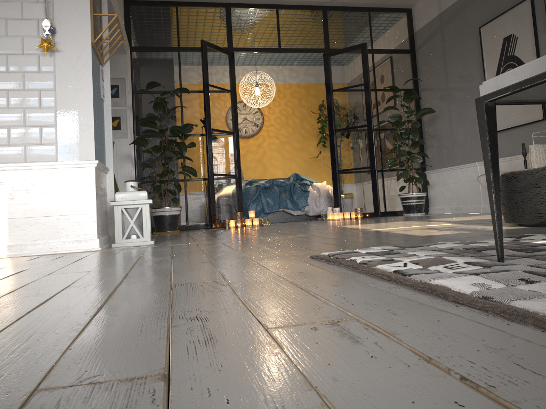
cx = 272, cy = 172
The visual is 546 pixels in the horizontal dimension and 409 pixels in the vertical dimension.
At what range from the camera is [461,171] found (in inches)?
232

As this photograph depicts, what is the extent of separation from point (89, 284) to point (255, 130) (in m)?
7.56

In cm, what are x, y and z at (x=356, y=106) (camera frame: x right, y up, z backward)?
(112, 88, -628)

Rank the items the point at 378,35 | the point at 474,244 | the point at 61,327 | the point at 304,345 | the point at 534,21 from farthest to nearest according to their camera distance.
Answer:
the point at 378,35 → the point at 534,21 → the point at 474,244 → the point at 61,327 → the point at 304,345

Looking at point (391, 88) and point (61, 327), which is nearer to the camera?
point (61, 327)

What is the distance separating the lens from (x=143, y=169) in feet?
17.7

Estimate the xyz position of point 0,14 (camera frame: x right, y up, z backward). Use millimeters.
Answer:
(-1786, 1039, -3095)

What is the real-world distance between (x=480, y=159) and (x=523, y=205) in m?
2.95

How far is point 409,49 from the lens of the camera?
22.5 feet

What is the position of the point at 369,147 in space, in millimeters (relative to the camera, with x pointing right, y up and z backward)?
(1261, 320, -6149)

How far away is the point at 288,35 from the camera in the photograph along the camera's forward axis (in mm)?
6479

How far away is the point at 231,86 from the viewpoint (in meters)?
6.19

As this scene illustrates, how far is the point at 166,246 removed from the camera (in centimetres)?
304

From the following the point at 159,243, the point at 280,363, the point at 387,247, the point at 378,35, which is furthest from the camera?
the point at 378,35

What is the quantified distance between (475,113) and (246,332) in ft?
17.9

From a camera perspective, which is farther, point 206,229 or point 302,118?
point 302,118

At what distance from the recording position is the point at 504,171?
4.71 m

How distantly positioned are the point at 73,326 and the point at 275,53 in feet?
26.0

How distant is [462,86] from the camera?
19.1ft

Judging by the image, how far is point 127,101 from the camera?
19.1 ft

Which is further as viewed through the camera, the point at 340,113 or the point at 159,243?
the point at 340,113

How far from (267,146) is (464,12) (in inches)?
171

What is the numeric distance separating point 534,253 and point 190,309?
3.40 feet
